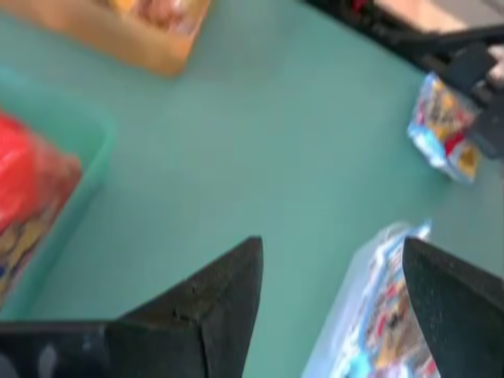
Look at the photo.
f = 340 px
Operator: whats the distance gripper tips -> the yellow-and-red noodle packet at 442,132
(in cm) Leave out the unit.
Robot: 40.5
